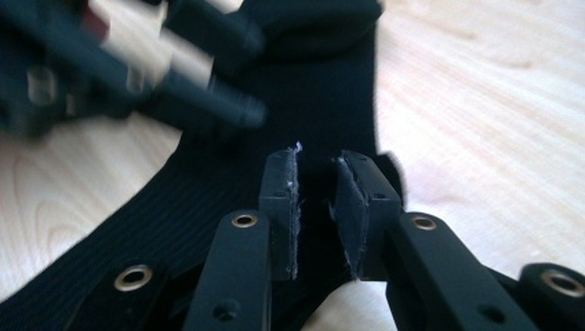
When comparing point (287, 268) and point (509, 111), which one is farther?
point (509, 111)

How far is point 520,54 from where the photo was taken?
0.163 meters

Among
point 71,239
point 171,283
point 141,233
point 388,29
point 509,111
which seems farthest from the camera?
point 388,29

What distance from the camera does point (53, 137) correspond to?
14.4 cm

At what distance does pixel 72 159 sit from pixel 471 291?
160mm

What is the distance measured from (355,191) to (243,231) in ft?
0.102

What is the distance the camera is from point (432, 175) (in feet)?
0.421

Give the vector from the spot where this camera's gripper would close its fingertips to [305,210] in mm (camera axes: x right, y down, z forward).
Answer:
(-4, 6, -14)

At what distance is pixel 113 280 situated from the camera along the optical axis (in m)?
0.057

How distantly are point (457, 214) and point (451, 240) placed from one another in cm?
6.5

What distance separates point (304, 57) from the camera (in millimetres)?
151

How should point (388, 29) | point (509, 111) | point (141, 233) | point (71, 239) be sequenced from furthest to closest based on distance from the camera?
1. point (388, 29)
2. point (509, 111)
3. point (71, 239)
4. point (141, 233)

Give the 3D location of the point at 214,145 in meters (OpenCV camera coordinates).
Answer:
(-0.029, -0.008, 0.115)

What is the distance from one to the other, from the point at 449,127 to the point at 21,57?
0.510 feet

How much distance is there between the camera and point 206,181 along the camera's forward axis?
10.4 centimetres

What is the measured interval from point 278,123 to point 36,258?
109 millimetres

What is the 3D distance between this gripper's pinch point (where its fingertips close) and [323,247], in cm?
2.5

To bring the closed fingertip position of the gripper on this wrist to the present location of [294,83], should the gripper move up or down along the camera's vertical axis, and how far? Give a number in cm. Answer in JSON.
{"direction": "up", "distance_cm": 4.7}

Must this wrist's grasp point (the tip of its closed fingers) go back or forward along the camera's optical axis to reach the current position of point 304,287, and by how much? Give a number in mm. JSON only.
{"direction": "back", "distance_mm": 23}

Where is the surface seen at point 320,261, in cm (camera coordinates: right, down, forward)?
(0.9, 2.9, 9.2)

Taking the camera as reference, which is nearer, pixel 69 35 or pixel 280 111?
pixel 69 35

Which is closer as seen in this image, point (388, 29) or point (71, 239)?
point (71, 239)

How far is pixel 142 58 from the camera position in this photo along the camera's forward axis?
0.557 ft

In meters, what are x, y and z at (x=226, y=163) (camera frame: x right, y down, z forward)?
(-0.024, -0.001, 0.110)

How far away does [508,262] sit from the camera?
0.361 ft

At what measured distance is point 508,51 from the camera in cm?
16.4

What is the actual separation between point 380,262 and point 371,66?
11.0 centimetres
